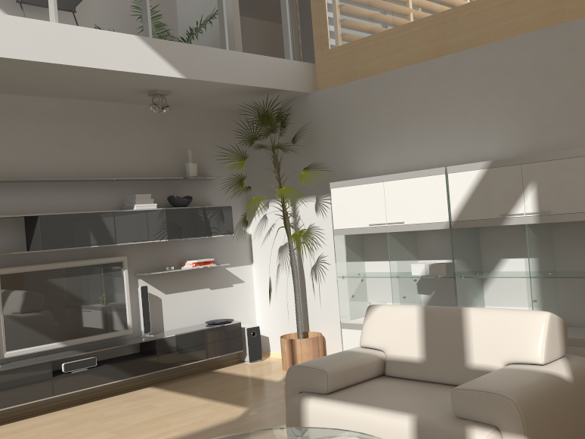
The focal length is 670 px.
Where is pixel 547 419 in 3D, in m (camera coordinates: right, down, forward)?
(1.18, 0.93, 3.10)

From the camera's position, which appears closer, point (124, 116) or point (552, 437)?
point (552, 437)

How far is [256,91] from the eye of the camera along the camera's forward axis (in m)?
6.36

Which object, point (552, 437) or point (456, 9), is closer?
point (552, 437)

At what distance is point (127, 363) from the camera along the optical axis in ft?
19.5

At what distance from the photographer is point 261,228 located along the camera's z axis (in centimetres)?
729

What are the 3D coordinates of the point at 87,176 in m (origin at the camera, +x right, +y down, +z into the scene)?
(-1.88, -0.39, 6.12)

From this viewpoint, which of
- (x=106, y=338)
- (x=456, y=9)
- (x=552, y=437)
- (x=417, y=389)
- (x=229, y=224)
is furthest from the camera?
(x=229, y=224)

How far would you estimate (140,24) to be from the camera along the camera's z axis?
7910 millimetres

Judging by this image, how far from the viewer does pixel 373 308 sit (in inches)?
171

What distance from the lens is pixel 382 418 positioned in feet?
11.0

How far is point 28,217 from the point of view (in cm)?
563

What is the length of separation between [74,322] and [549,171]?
4064mm

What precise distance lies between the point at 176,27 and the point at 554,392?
21.5ft

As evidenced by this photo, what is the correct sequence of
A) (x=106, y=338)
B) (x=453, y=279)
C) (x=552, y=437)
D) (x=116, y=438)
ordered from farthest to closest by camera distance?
1. (x=106, y=338)
2. (x=453, y=279)
3. (x=116, y=438)
4. (x=552, y=437)

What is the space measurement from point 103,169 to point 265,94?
171 cm

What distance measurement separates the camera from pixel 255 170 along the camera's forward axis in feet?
24.0

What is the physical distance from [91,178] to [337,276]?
7.71 ft

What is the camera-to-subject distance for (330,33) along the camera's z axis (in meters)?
6.57

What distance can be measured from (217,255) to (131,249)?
103cm

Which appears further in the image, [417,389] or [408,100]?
[408,100]

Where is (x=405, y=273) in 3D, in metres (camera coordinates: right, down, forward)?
(0.96, 0.46, 5.70)

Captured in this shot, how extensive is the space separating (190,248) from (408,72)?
2791mm
